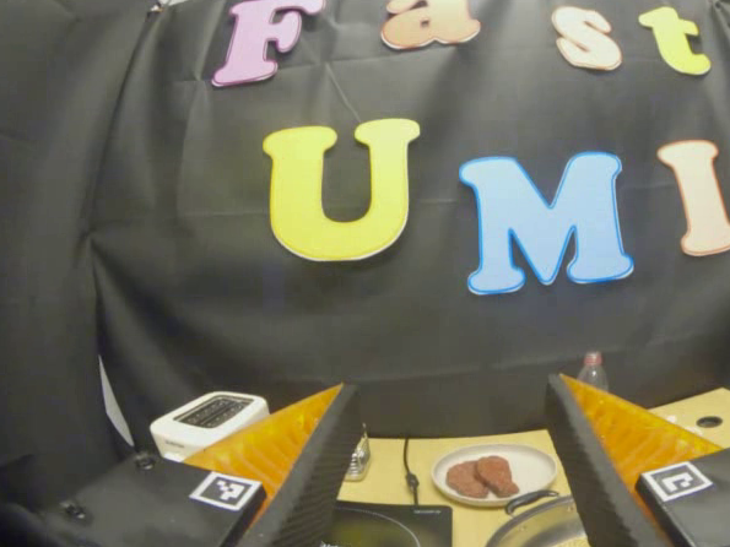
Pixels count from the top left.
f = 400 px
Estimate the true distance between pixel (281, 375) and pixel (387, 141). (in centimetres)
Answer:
64.6 cm
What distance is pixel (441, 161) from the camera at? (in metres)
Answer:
About 0.821 m.
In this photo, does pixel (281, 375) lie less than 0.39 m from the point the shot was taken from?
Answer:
No
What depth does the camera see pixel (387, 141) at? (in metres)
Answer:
It's 0.832 m away.
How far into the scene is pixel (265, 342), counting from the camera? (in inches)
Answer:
Approximately 33.8 in.
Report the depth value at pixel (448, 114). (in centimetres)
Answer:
82.1 cm or so.
